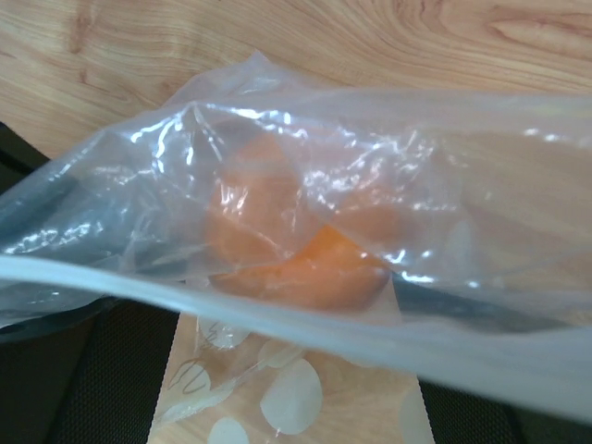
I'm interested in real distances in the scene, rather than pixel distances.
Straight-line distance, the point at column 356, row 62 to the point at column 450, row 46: 4.6 cm.
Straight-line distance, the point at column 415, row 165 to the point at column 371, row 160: 2.1 cm.
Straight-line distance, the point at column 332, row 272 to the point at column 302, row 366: 5.3 cm.
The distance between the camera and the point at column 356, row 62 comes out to 18.4 cm.
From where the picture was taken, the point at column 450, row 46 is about 17.5 cm away.
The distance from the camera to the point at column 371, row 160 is 17.1 cm.
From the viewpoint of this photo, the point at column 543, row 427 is 6.6 cm away.
